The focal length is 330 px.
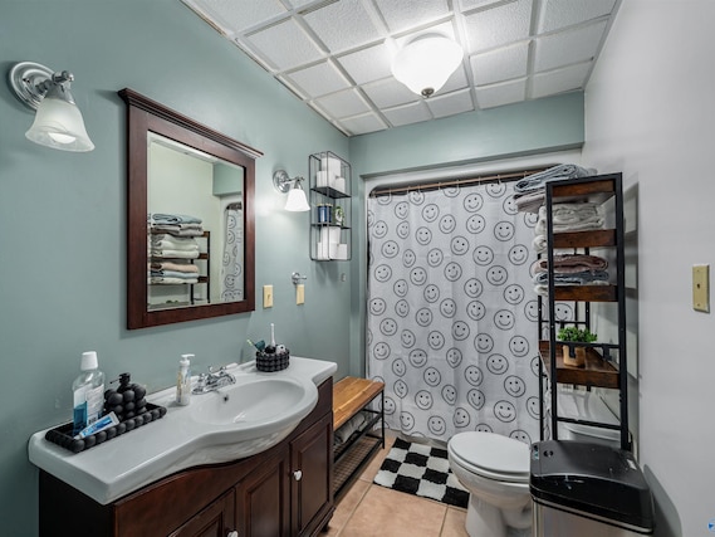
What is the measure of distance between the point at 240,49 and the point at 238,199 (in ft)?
2.46

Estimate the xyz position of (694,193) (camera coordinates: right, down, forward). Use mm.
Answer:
(902, -202, 885)

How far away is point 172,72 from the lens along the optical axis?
1335mm

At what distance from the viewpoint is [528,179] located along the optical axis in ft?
5.35

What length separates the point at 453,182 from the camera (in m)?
2.44

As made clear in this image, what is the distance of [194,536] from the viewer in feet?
3.13

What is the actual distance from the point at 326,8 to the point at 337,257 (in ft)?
4.48

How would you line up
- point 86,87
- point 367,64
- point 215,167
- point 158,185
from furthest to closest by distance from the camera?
point 367,64 > point 215,167 > point 158,185 > point 86,87

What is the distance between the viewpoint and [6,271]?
0.89m

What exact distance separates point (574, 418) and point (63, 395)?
6.22 ft

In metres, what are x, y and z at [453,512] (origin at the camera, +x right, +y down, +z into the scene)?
(0.52, 1.34, 1.81)

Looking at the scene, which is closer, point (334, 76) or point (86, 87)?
point (86, 87)

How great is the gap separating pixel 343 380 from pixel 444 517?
1.05 meters

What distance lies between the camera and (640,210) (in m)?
1.23

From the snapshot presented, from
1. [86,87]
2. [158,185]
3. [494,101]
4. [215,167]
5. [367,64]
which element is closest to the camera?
[86,87]

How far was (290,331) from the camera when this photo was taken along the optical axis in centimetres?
201

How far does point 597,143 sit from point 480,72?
2.43 feet

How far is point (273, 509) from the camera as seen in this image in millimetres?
1269

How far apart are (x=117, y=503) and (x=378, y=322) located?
78.9 inches

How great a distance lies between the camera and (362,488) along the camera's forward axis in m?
2.01

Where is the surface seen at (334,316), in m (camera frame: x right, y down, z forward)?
(-0.17, 0.36, 2.49)

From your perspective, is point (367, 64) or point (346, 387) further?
point (346, 387)

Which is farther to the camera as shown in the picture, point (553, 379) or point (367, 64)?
point (367, 64)
